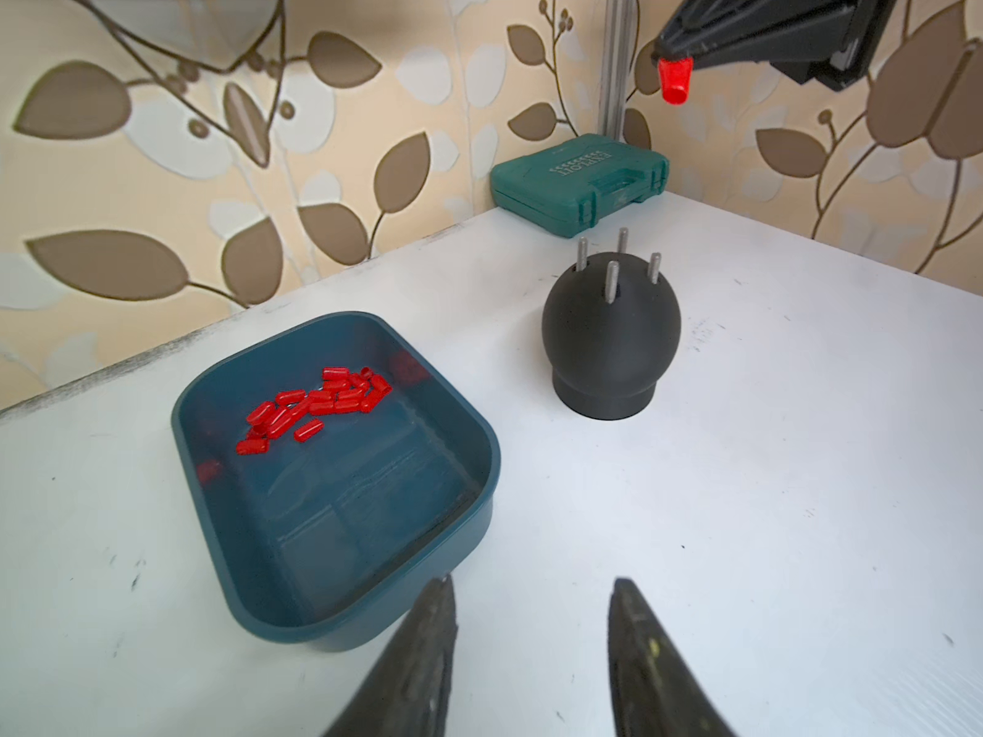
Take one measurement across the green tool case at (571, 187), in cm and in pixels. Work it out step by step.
Actual span ≈ 26.7 cm
Edge pixels: (508, 209), (663, 156)
Span in pixels = sqrt((663 - 508)^2 + (209 - 156)^2) = 164 px
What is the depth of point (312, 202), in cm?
52.1
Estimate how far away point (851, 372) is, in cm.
40.1
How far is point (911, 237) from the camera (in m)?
0.558
